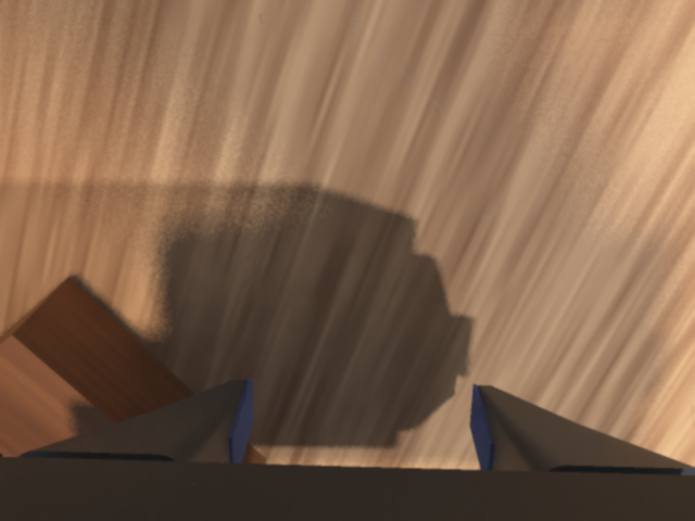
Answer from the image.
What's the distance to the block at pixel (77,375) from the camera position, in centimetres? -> 12.4
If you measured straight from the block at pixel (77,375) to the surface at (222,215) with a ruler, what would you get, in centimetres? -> 4.1
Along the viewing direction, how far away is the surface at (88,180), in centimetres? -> 13.2
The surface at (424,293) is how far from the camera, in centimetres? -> 14.0
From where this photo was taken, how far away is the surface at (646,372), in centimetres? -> 14.7
